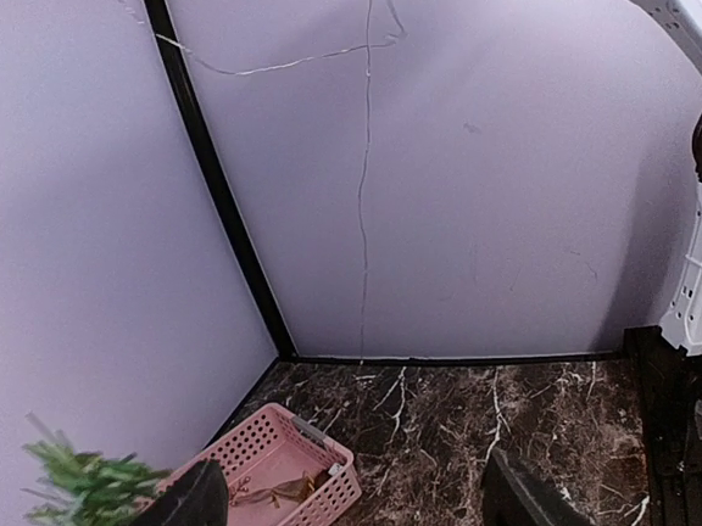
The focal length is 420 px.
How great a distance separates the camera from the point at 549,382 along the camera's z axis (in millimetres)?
600

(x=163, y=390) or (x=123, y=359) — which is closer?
(x=123, y=359)

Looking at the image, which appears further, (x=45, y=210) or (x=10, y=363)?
(x=45, y=210)

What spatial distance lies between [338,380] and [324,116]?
484 millimetres

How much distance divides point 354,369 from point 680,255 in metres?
0.64

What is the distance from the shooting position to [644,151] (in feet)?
1.62

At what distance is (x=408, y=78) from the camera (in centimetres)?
58.6

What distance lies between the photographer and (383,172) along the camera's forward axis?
2.227 feet

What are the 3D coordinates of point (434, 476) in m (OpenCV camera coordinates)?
(0.116, 0.294, 0.517)

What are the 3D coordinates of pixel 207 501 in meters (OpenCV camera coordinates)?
(-0.031, 0.051, 0.076)

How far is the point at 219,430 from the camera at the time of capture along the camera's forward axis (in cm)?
75.7

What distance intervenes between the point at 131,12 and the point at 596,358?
41.25 inches

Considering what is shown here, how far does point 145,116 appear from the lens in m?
0.67

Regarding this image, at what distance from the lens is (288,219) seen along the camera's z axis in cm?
80.2

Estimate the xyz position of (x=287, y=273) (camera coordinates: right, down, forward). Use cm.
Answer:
(-13.4, 2.2, 87.1)

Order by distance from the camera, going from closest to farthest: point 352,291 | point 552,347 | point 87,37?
point 87,37, point 552,347, point 352,291

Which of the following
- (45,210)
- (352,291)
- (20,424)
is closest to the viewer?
(20,424)

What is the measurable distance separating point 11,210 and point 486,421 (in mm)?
757

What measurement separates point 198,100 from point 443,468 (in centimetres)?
77.6

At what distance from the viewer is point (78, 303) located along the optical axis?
53.5 cm

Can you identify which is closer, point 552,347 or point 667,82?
point 667,82

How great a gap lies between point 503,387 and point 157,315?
0.60m

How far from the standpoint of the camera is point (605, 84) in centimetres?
47.6
